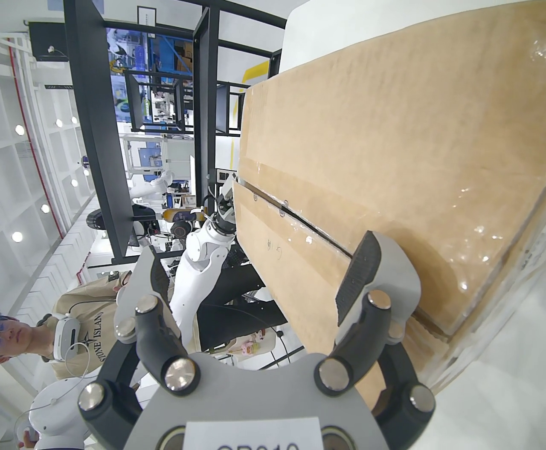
viewer distance to pixel (345,161)	5 inches
camera range to pixel (424,220)	3 inches
pixel (138,98) camera depth	53 inches
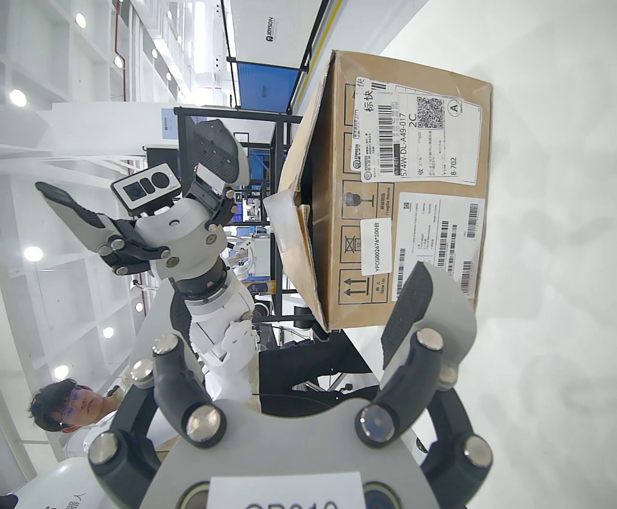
viewer distance to pixel (66,332)	152 inches
camera range to pixel (217,225)	8 inches
pixel (370,233) camera depth	8 inches
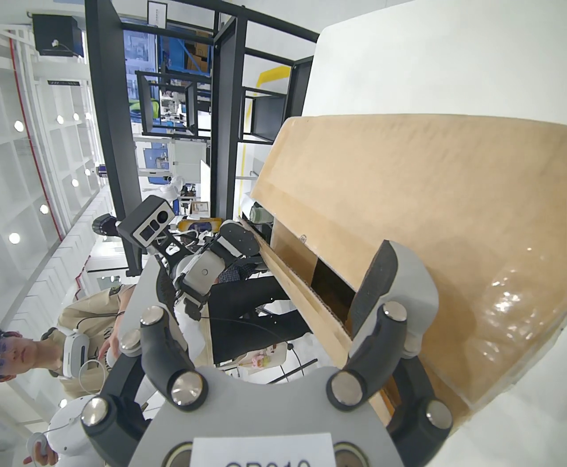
viewer distance to pixel (107,89)	20 inches
camera range to pixel (508,255)	4 inches
pixel (225,412) camera depth	2 inches
